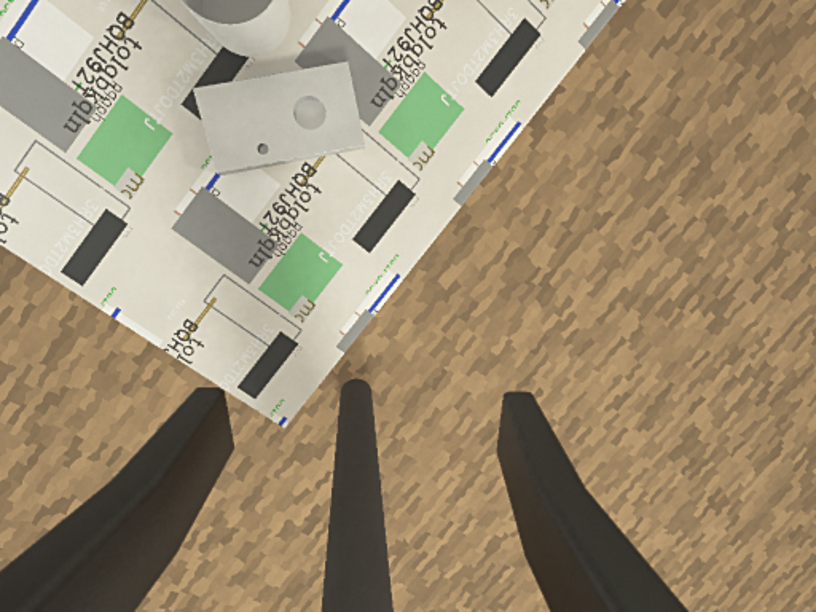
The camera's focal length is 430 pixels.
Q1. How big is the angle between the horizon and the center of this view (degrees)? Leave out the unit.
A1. 77

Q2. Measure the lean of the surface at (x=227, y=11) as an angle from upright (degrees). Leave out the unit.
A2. 90

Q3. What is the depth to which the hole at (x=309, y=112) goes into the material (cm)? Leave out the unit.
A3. 1.2

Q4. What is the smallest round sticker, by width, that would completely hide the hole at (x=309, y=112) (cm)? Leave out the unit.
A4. 2.7

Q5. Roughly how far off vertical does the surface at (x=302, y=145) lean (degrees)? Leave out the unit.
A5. 90

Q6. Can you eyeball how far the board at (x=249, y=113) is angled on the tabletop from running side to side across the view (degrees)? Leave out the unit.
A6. 11

